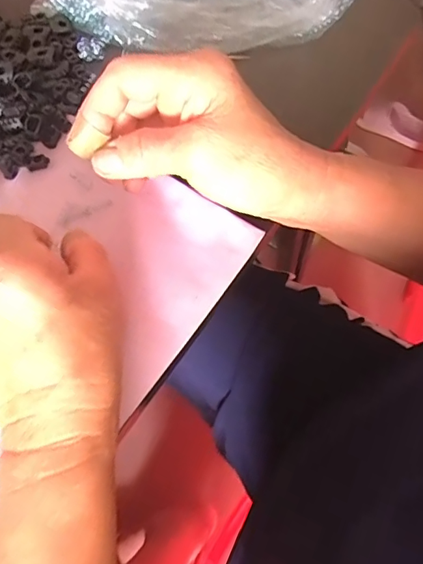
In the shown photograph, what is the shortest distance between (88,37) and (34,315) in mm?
267

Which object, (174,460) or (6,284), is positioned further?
(174,460)

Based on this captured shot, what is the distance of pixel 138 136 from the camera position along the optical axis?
25.6cm

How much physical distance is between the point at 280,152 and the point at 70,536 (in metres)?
0.195

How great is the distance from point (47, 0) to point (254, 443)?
42.8 cm

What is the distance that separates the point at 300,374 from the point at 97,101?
33.6cm

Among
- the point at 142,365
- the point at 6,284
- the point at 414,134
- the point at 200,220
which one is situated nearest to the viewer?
the point at 6,284

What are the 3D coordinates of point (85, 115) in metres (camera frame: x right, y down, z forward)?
(-0.064, -0.085, 0.250)

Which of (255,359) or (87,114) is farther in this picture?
(255,359)

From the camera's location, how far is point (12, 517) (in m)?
0.212

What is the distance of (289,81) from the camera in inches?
28.32

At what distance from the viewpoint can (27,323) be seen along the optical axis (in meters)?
0.222

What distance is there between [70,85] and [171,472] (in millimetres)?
746

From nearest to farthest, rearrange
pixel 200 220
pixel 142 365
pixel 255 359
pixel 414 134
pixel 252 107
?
1. pixel 252 107
2. pixel 142 365
3. pixel 200 220
4. pixel 255 359
5. pixel 414 134

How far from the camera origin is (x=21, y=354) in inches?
8.80

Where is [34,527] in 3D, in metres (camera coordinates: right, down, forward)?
(-0.069, 0.097, 0.205)

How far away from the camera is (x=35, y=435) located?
0.219m

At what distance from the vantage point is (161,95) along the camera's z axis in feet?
0.800

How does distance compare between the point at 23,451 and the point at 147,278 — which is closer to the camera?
the point at 23,451

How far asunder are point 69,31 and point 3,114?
0.098 m

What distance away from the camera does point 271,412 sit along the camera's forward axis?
0.485 meters

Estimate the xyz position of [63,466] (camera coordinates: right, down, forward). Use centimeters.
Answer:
(-6.2, 7.7, 21.6)

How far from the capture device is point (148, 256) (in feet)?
1.018
